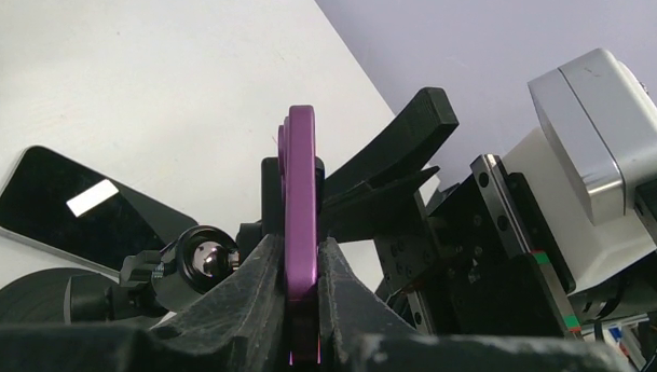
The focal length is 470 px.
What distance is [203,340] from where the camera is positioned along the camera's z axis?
69 millimetres

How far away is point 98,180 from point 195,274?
0.741 ft

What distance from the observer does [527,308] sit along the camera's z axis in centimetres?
16.6

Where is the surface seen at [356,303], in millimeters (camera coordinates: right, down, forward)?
(5, 23, 89)

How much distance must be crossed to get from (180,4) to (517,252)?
48.2 centimetres

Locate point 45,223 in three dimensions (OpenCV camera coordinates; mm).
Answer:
(-195, 26, 316)

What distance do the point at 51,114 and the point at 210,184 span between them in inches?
5.74

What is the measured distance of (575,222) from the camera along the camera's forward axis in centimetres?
15.9

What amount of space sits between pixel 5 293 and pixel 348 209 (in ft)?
0.734

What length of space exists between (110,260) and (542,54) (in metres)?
0.644

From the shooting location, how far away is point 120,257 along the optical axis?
0.344 m

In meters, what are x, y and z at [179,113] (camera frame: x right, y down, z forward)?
(-0.146, -0.071, 0.456)

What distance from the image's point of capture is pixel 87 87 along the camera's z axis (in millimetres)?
394

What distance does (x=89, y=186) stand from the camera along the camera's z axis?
350 millimetres

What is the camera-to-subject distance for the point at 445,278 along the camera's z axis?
0.710ft

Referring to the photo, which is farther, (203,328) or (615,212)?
(615,212)

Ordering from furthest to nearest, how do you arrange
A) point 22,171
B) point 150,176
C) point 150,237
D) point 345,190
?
point 150,176 → point 150,237 → point 22,171 → point 345,190

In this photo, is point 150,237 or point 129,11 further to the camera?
point 129,11

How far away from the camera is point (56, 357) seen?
0.106 feet

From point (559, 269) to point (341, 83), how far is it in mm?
579

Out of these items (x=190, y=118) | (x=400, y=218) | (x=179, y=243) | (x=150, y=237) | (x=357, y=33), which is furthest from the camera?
(x=357, y=33)

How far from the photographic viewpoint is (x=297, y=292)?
0.110 metres

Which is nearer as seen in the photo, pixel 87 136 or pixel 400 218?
pixel 400 218
